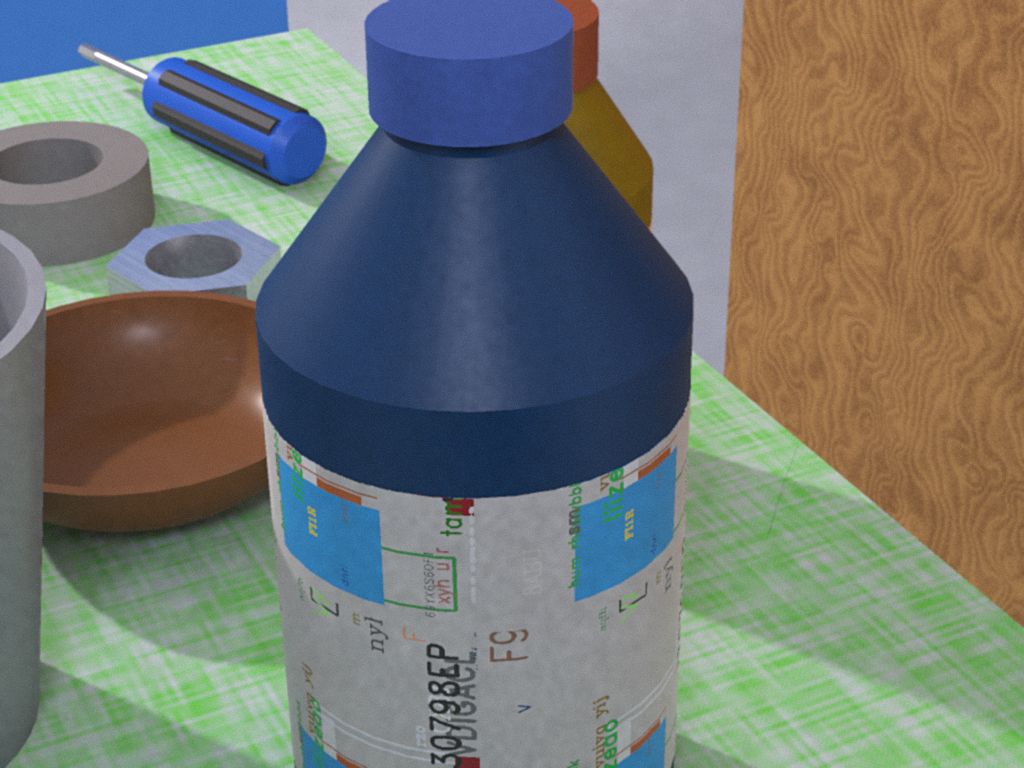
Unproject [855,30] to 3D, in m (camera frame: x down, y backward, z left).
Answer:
(-0.132, -0.729, -0.129)

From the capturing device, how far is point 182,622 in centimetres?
39.9

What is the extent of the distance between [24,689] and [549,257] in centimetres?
14.7

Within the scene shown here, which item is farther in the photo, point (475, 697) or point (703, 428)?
point (703, 428)

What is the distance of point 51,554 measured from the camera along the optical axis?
1.379ft

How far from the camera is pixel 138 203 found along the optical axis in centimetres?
54.8

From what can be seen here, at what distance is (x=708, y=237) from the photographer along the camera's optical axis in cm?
217.5

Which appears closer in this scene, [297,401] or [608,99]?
[297,401]

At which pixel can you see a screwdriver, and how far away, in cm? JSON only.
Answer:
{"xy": [227, 116], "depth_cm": 58.1}

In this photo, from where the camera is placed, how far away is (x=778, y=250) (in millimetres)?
815

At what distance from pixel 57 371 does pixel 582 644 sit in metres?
0.21

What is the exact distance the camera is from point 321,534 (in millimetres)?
295

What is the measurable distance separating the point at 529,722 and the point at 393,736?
2.2 cm

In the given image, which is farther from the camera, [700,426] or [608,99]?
[700,426]

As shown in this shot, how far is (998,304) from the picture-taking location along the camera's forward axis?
691mm

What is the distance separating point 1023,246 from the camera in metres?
0.67

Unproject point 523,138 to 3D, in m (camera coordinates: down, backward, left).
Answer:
(-0.035, -0.275, -0.002)

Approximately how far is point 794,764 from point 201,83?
320mm
